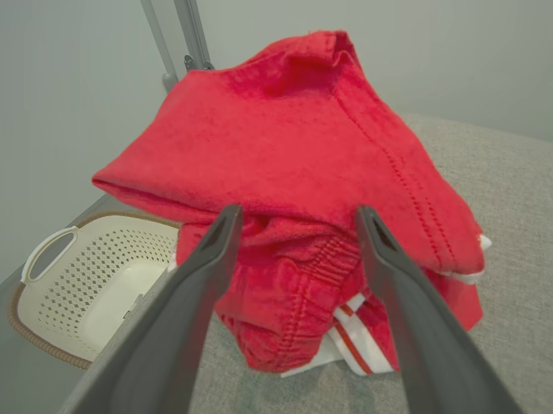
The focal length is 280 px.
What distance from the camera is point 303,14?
567 mm

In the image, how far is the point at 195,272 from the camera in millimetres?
76

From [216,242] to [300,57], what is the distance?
94 millimetres

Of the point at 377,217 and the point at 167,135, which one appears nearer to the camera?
the point at 377,217

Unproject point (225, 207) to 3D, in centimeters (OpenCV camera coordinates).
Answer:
(-1.8, 0.0, 10.2)

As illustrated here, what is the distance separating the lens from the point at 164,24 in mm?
656

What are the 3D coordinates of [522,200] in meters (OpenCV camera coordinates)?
(0.199, -0.005, 0.213)

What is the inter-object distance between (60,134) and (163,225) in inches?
10.61

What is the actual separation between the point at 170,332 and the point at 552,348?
0.655 ft

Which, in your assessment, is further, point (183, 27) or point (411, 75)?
point (183, 27)

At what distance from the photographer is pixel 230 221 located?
0.311 ft

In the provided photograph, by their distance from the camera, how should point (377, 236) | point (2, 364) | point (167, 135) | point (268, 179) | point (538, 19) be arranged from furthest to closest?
1. point (2, 364)
2. point (538, 19)
3. point (167, 135)
4. point (268, 179)
5. point (377, 236)

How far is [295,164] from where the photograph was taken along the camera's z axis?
113mm

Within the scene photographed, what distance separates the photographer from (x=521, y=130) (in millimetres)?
508

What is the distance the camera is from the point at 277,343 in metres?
0.100

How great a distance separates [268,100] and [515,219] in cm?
20.5

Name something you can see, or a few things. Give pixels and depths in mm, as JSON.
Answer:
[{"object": "jersey", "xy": [296, 127], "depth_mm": 127}]

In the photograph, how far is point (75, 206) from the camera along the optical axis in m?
0.623
